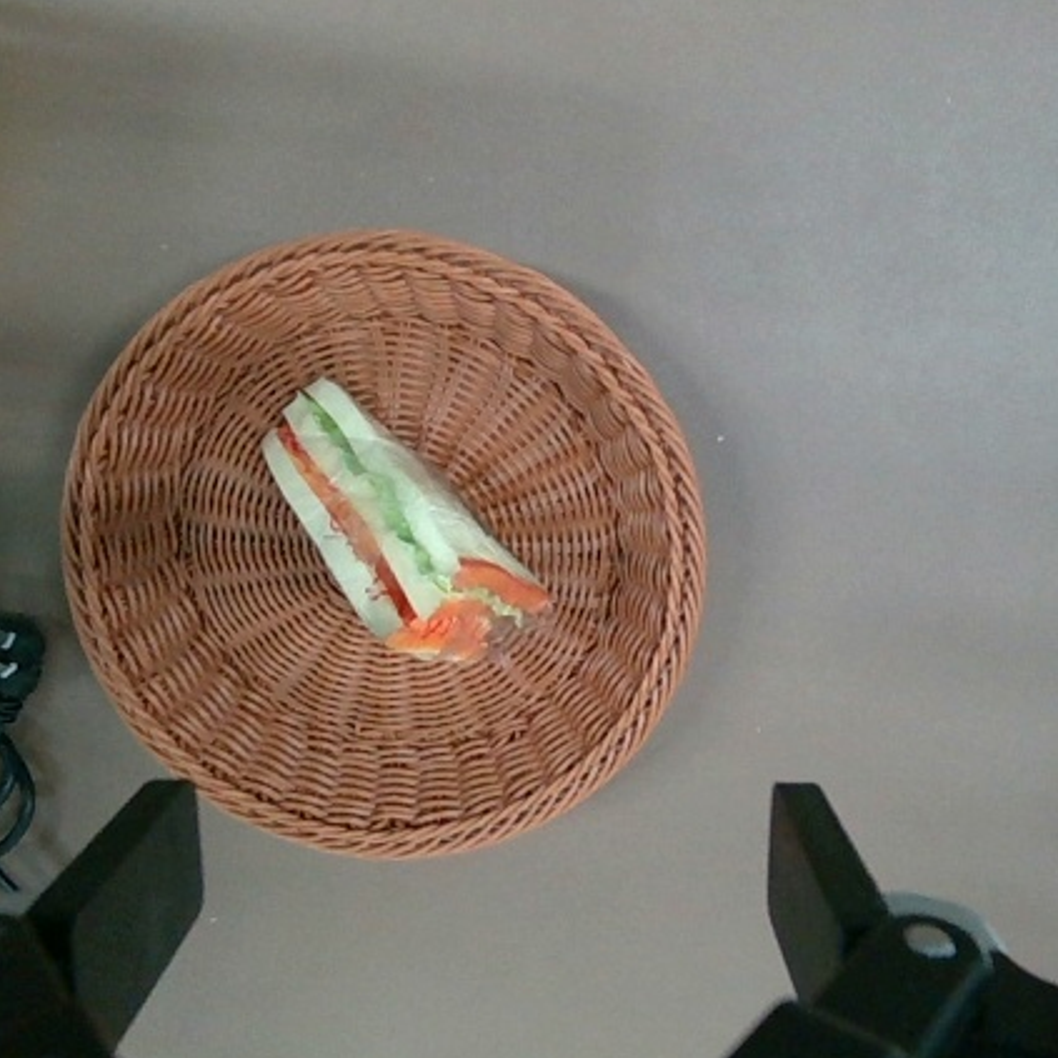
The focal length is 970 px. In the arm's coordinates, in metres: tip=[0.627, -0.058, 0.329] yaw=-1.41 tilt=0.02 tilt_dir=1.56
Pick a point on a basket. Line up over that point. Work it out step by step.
Basket: at (348, 746)
Going straight down, the gripper lands at: (551, 490)
Offset right in the picture ≈ -0.107 m
Offset up in the picture ≈ -0.133 m
Picture right, in the arm's axes = (cos(yaw), sin(yaw)) = (cos(-1.41), sin(-1.41)) = (0.160, -0.987)
Picture up, in the arm's axes = (-sin(yaw), cos(yaw)) = (0.987, 0.160)
Move = offset right × picture right + offset up × picture up = -0.107 × (0.160, -0.987) + (-0.133) × (0.987, 0.160) = (-0.148, 0.084) m
New position = tip + move = (0.627, -0.058) + (-0.148, 0.084) = (0.479, 0.026) m
Length of the move = √((-0.148)² + 0.084²) = 0.170 m
Lined up before moving (within 0.02 m)? 0.170 ≥ 0.02, so no
